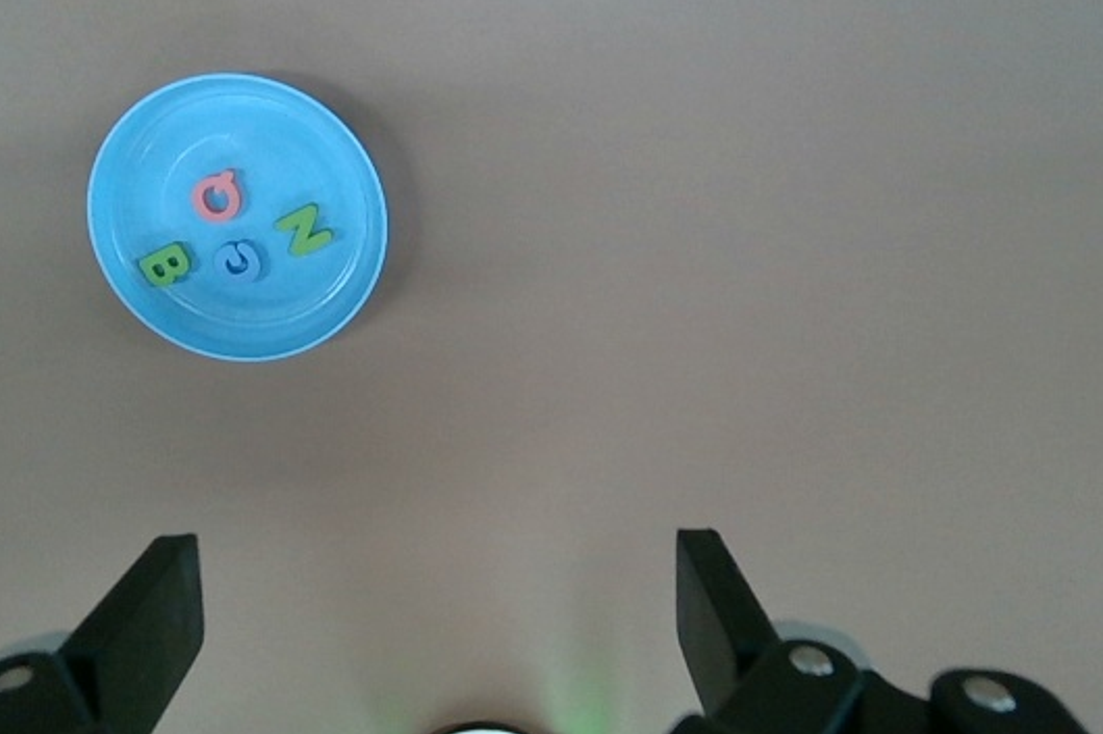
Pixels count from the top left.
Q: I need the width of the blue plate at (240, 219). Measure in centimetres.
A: I'd estimate 19.6 centimetres.
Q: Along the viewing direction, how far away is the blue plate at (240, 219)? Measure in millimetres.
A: It's about 556 millimetres away.
